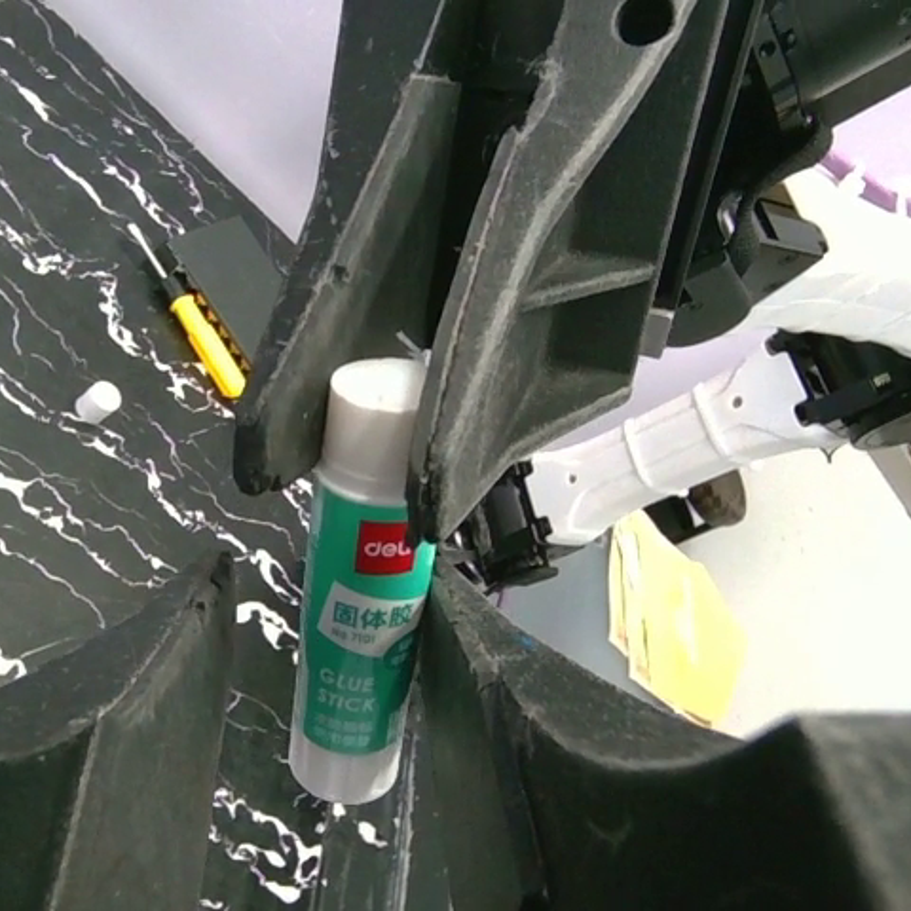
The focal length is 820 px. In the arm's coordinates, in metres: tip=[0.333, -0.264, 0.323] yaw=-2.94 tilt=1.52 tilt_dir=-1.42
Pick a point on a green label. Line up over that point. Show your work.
Green label: at (369, 574)
Where the gripper would land: (321, 560)
Offset right in the picture ≈ -0.016 m, ignoring height (the point only appears right of the landing spot because of the viewpoint)
Offset up in the picture ≈ -0.018 m
Picture right, in the arm's axes = (cos(yaw), sin(yaw)) = (cos(-2.94), sin(-2.94)) = (-0.980, -0.200)
Picture up, in the arm's axes = (-sin(yaw), cos(yaw)) = (0.200, -0.980)
Move = offset right * picture right + offset up * picture up = -0.016 * (-0.980, -0.200) + (-0.018) * (0.200, -0.980) = (0.012, 0.021) m
Target = tip + move = (0.333, -0.264) + (0.012, 0.021) = (0.345, -0.243) m
Length of the move = sqrt(0.012^2 + 0.021^2) = 0.024 m
Lined up to begin with (within 0.02 m)? 0.024 >= 0.02, so no
